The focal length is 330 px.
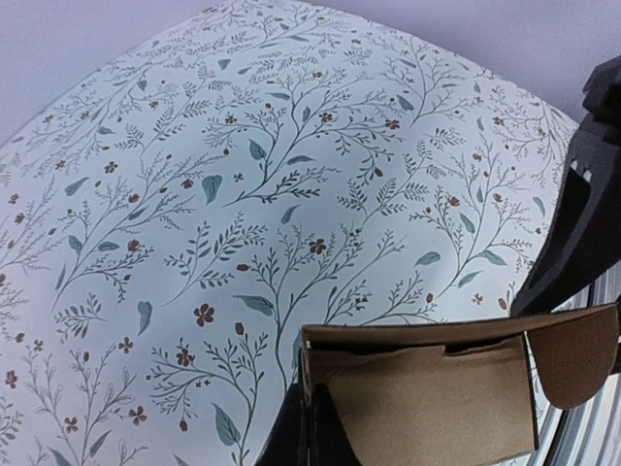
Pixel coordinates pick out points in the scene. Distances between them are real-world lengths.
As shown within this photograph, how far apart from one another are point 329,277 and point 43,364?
25.5cm

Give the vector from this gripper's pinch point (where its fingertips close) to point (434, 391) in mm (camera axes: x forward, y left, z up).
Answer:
(27, -52, -15)

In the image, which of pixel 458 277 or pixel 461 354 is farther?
pixel 458 277

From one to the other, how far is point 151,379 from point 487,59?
654 millimetres

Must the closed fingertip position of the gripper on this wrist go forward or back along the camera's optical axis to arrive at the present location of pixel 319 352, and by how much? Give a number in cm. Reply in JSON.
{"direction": "forward", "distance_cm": 3.3}

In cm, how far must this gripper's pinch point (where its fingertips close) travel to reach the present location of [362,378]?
3.7

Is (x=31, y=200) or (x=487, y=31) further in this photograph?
(x=487, y=31)

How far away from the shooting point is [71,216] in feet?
0.898

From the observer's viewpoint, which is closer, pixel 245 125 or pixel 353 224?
pixel 353 224

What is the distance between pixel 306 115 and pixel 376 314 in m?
0.229

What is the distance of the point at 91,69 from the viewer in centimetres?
41.1

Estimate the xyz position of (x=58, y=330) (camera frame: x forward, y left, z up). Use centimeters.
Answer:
(21.5, 20.9, -8.6)

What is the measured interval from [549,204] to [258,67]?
403 mm

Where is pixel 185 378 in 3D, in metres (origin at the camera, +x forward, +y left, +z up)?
(0.208, 0.087, -0.106)

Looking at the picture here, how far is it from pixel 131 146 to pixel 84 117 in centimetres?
11.7

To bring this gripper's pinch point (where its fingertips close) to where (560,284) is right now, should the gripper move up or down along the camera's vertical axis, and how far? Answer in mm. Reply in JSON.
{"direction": "up", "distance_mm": 34}

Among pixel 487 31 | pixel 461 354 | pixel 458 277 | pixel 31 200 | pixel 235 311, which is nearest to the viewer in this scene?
pixel 461 354

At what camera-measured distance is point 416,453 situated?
105 mm

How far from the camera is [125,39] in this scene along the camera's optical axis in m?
0.433

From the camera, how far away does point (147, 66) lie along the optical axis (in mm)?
416

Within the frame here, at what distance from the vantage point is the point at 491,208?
0.976ft

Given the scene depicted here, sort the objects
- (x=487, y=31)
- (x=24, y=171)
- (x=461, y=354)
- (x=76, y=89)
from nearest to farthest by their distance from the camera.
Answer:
1. (x=461, y=354)
2. (x=24, y=171)
3. (x=76, y=89)
4. (x=487, y=31)

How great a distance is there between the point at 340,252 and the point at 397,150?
13.7 cm

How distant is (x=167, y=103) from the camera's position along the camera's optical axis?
0.364 metres

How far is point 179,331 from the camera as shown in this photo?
225 mm

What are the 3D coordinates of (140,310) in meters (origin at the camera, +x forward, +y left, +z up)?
(0.232, 0.131, -0.065)

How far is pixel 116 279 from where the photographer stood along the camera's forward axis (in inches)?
9.59
